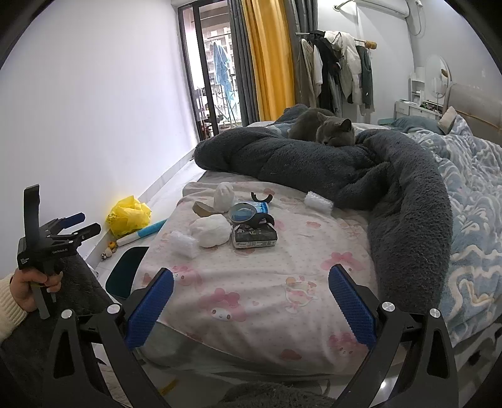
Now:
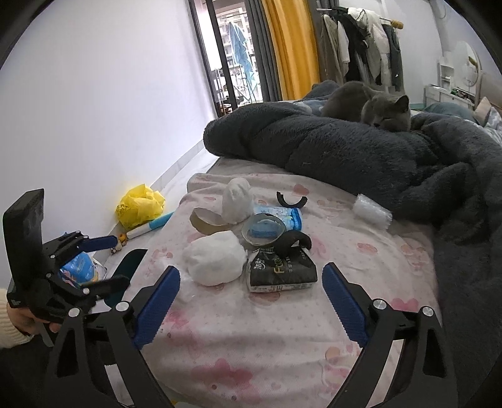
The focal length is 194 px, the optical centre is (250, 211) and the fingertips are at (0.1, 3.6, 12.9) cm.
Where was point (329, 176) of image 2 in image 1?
[289, 181]
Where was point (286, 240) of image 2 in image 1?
[257, 218]
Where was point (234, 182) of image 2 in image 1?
[222, 184]
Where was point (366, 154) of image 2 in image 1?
[314, 164]
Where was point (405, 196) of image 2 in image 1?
[343, 190]
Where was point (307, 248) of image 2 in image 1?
[271, 223]
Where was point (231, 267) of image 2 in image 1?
[222, 234]
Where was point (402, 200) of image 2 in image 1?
[340, 193]
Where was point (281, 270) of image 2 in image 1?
[254, 233]
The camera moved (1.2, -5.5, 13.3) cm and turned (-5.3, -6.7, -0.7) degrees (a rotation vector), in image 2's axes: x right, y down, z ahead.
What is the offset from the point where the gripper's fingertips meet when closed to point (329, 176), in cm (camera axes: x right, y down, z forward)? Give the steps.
Same point in image 1: (289, 181)
Lens distortion: too large to triangulate
Depth ≈ 32.4 cm
Right of the camera ≈ 14.2 cm
Down from the camera ≈ -6.3 cm
From the fingertips = (right, down, depth) - fingertips = (14.2, -6.3, 32.4) - (0.1, 3.6, 12.9) = (14.1, -9.9, 19.5) cm
Between the fingers? no
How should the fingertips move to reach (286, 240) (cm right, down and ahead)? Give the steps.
Same point in image 1: (257, 218)
Lens distortion: small
Corrected for the turn = (257, 218) rotated by (5.3, 6.7, 0.7) degrees = (280, 200)
Disparity in y = 200 - 240 = -40 px
Pixels from centre = 200 - 211 = -11 px
Depth = (focal length * move down - pixels from centre * move ahead) / disparity = (194 * (-5.5) - (-11) * 13.3) / (-40) = (-1067 - (-146.3)) / (-40) = -920.7 / (-40) = 23.0 cm
Right of the camera = (x - centre x) * depth / focal length = (286 - 250) * 23.0 / 194 = 4.3 cm
Down from the camera = (y - centre y) * depth / focal length = (240 - 211) * 23.0 / 194 = 3.4 cm
From the fingertips = (right, down, depth) - fingertips = (4.3, 3.4, 23.0) - (0.1, 3.6, 12.9) = (4.2, -0.2, 10.1) cm
Between the fingers? no
